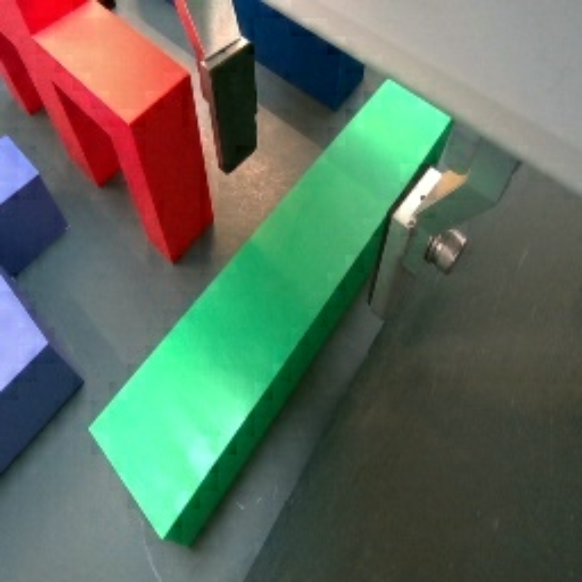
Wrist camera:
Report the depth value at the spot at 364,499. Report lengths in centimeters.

about 11.1 centimeters

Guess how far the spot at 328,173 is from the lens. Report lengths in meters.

about 0.159 meters

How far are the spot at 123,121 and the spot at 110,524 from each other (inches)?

about 4.5 inches

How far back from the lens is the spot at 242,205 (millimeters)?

about 199 millimeters

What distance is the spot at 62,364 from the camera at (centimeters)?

about 14.2 centimeters

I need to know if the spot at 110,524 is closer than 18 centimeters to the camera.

yes

